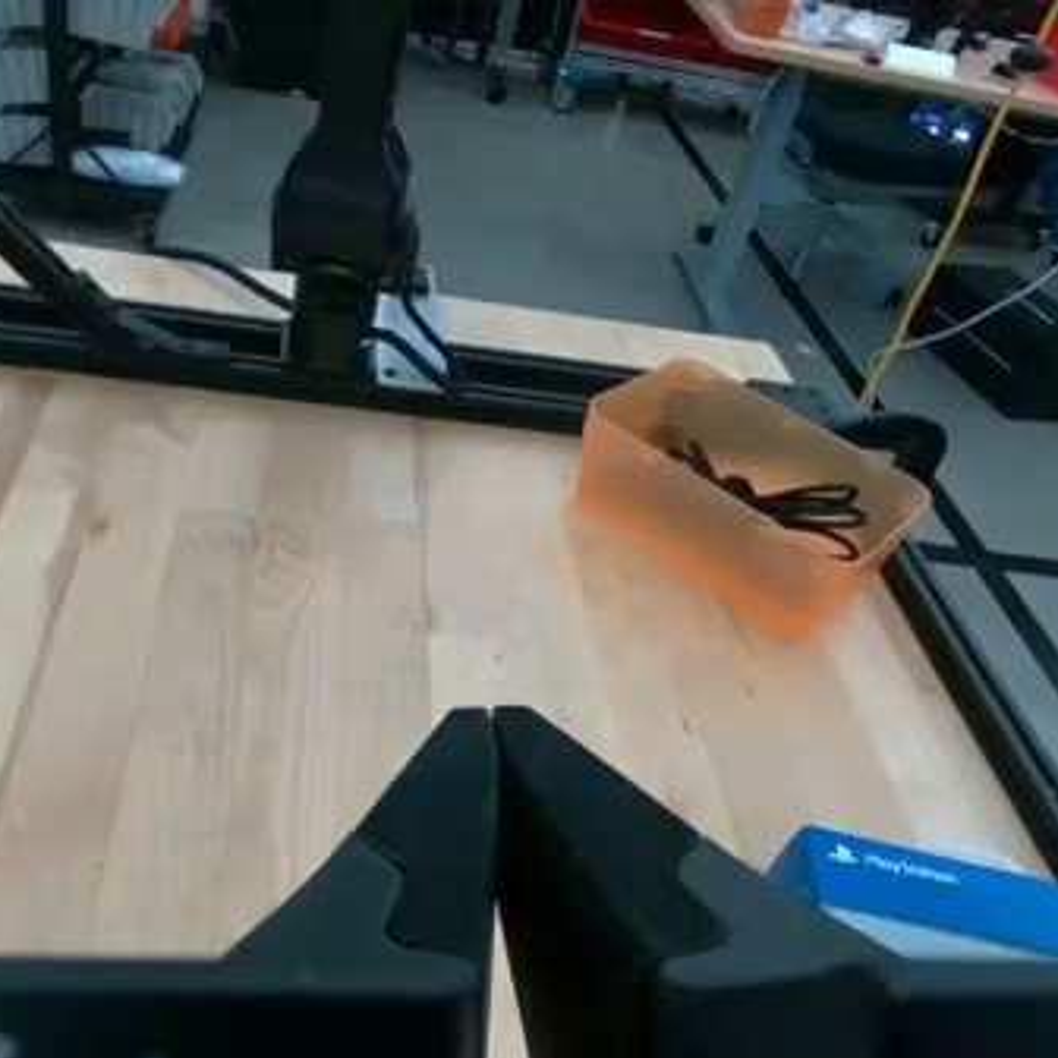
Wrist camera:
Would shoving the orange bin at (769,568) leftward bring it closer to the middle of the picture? yes
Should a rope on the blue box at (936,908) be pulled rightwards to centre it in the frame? no
